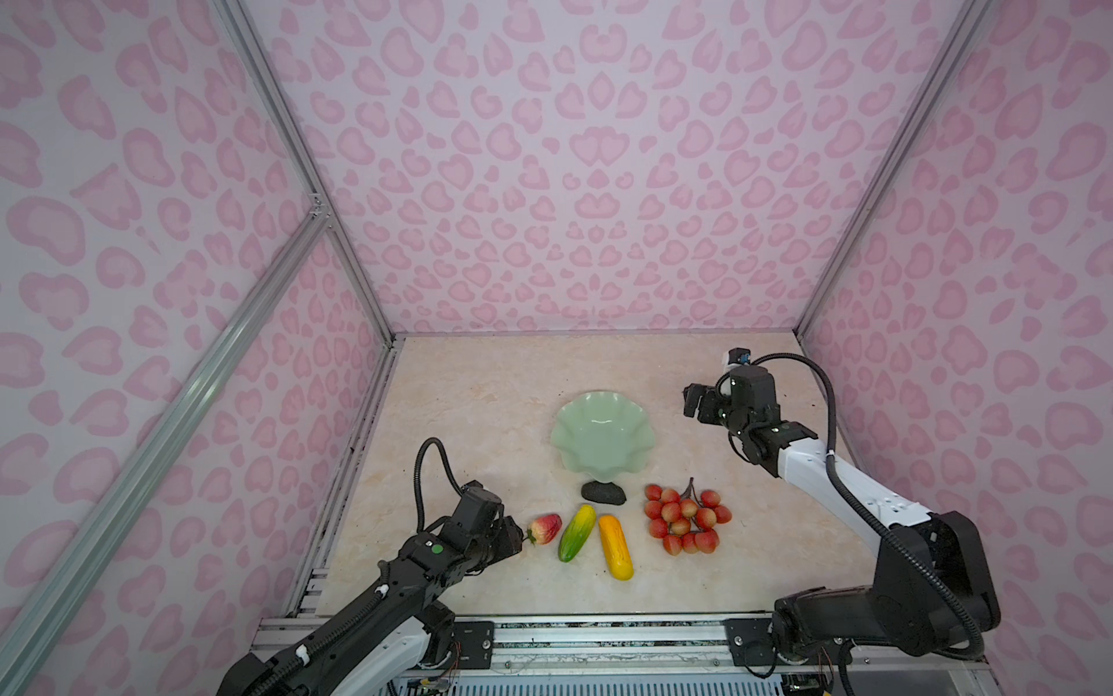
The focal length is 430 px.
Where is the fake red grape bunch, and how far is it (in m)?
(687, 520), 0.868 m
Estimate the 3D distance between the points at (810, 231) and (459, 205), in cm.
82.6
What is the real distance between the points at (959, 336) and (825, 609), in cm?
55.9
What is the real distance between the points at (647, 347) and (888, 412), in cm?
57.4
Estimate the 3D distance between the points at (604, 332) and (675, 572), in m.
0.665
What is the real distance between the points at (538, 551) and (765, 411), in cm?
49.4
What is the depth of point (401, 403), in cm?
108.7
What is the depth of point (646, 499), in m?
0.912
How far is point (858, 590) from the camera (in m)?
0.537
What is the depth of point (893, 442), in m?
0.946
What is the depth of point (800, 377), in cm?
115.3
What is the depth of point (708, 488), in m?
0.933
